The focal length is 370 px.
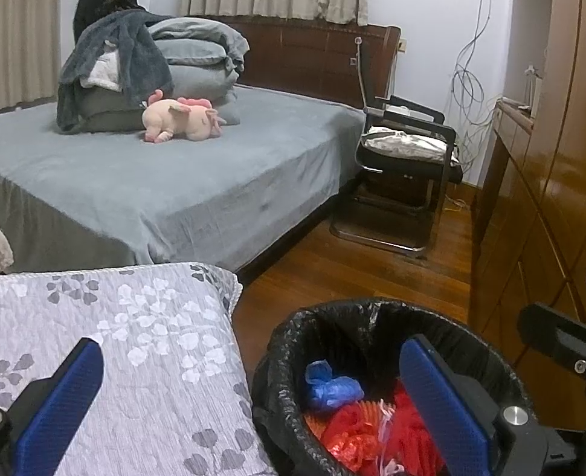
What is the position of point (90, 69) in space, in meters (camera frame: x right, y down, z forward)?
(-0.782, -0.674, 1.196)

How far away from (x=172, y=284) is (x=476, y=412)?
0.498 meters

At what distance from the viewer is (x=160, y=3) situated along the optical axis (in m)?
2.614

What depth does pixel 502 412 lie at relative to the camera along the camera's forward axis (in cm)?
7.1

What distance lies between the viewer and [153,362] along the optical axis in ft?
1.300

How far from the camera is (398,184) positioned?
2.152 m

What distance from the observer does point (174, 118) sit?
1.252 meters

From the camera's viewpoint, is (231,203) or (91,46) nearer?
(231,203)

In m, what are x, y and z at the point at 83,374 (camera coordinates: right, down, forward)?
(-0.053, 0.036, 0.080)

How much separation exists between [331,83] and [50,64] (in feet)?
6.716

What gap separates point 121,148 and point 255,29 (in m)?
1.760

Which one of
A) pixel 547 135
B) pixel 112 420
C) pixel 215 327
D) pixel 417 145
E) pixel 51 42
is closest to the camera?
pixel 112 420

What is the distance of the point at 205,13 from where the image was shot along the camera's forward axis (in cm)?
246.9

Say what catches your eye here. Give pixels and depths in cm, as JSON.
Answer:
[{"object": "blue crumpled bag", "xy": [333, 386], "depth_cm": 45.8}, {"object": "floral quilted cushion", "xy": [9, 340], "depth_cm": 36.4}, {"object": "pink plush toy", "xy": [179, 118], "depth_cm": 125.6}, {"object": "black bag", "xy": [282, 402], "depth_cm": 34.4}, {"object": "grey cover", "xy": [161, 184], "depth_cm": 91.6}, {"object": "black chair", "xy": [403, 166], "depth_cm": 152.0}]

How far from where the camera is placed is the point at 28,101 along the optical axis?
202.6cm

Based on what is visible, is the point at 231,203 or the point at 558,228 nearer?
the point at 558,228

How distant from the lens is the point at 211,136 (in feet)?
4.394

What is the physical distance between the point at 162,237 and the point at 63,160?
0.524 meters
